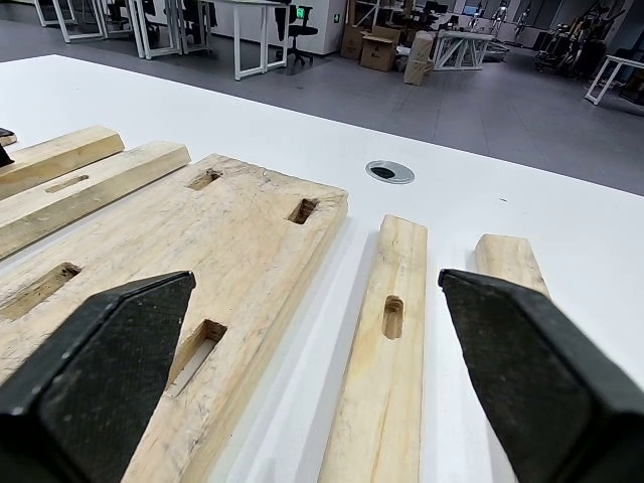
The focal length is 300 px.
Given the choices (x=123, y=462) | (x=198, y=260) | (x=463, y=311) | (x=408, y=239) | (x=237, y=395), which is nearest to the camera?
(x=123, y=462)

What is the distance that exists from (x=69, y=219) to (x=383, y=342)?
23.3 cm

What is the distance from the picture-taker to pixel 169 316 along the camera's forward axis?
83mm

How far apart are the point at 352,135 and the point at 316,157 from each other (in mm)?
102

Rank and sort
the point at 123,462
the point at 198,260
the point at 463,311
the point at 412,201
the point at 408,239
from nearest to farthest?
the point at 123,462, the point at 463,311, the point at 198,260, the point at 408,239, the point at 412,201

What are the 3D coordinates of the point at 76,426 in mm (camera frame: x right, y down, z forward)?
(-41, 28, 51)

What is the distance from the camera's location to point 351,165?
1.182ft

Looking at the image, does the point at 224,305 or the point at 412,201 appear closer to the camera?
the point at 224,305

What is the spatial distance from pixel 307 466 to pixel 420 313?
0.096 meters

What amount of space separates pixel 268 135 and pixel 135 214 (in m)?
0.244

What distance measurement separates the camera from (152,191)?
0.743 ft

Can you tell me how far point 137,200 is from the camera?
0.215 meters

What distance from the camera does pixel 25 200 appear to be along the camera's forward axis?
0.207m

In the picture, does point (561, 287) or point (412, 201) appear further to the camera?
point (412, 201)

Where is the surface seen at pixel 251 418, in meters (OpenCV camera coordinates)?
(-0.032, 0.073, 0.142)

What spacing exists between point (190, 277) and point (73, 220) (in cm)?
19.2

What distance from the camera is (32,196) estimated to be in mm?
212

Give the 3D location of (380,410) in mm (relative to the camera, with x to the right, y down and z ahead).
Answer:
(26, 64, 131)

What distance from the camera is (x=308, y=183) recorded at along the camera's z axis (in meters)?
0.266

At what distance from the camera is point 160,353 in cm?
7.8

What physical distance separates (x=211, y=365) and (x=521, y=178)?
42.4cm

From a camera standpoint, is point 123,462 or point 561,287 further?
point 561,287

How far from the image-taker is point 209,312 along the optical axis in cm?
15.1
